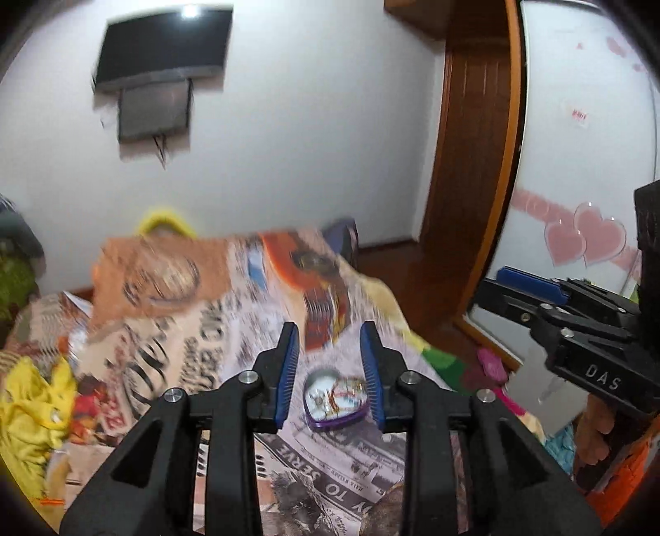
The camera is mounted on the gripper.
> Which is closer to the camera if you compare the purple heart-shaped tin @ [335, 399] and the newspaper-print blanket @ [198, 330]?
purple heart-shaped tin
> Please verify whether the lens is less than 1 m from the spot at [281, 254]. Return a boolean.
true
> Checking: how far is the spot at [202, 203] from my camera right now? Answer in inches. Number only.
49.7
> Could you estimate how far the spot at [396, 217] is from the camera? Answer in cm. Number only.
212.7
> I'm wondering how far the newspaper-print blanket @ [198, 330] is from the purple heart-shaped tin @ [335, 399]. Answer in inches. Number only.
10.2
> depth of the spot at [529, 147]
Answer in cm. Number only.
78.7
